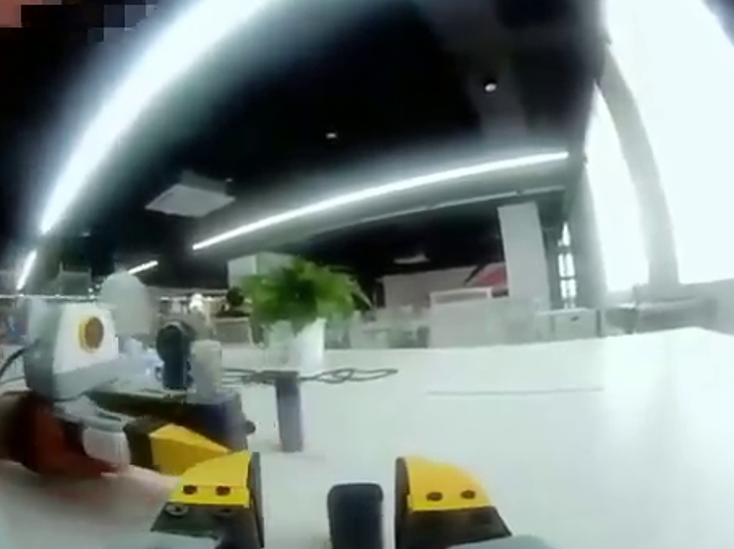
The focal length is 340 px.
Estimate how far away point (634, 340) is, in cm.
69.1
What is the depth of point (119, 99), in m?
2.027
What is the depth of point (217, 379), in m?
0.195
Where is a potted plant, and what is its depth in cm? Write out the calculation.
Position in the image: (298, 295)
Endpoints: (290, 262), (324, 344)
Span in pixels = √((324 - 290)² + (344 - 262)²) = 89 px
True span ≈ 27.4 cm
Distance = focal length · true span / span in pixels = 340 · 27.4 / 89 = 104.7 cm
